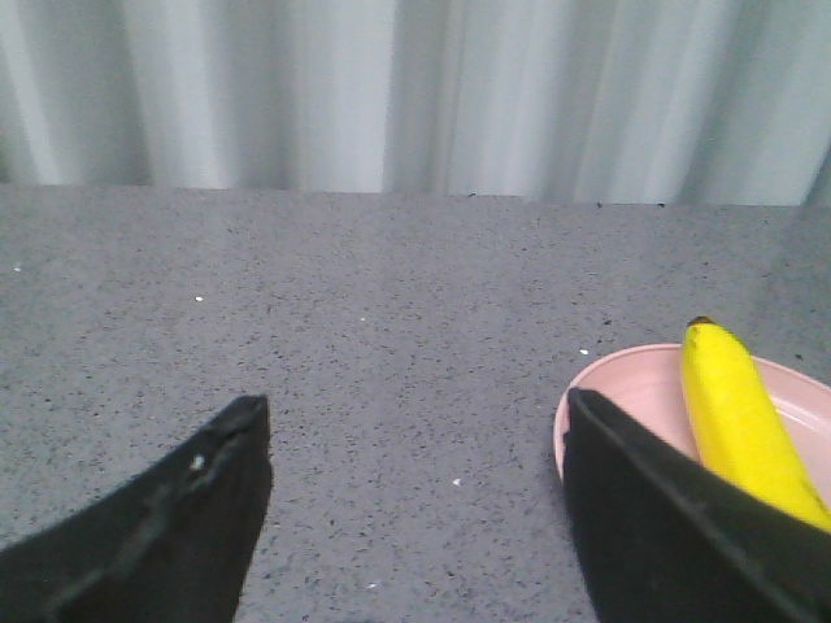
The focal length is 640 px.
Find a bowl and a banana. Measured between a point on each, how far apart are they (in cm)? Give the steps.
Bowl: pixel (639, 377), depth: about 39.2 cm
Banana: pixel (743, 440), depth: about 31.1 cm
Gap across the image: about 2.9 cm
Depth gap = 39.2 - 31.1 = 8.1 cm
Straight-line distance = sqrt(gap across the image^2 + depth gap^2) = sqrt(2.9^2 + 8.1^2) = 8.6 cm
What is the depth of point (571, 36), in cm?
55.1
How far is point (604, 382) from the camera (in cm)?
37.9
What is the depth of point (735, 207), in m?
0.631
